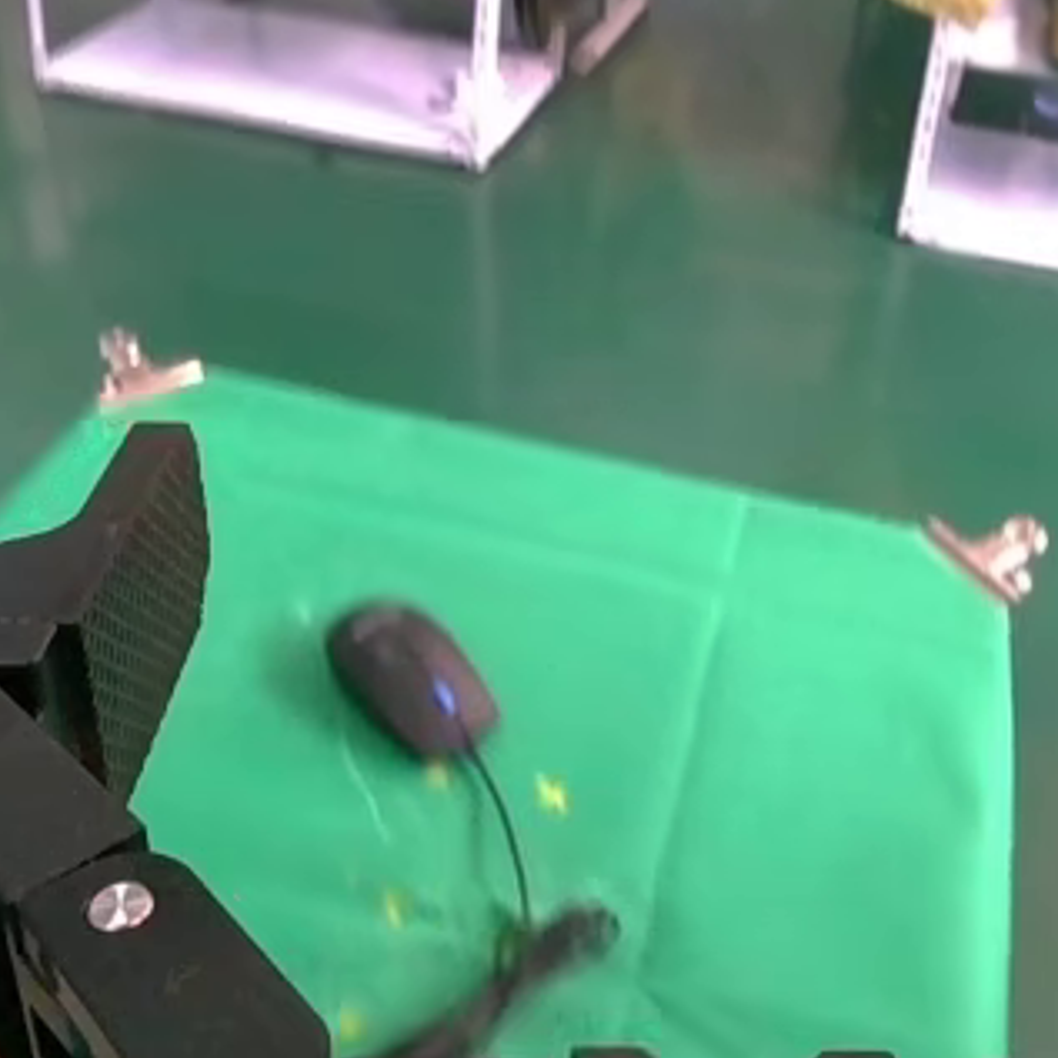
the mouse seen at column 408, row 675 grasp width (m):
0.057
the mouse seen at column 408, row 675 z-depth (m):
0.716
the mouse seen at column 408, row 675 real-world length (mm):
94
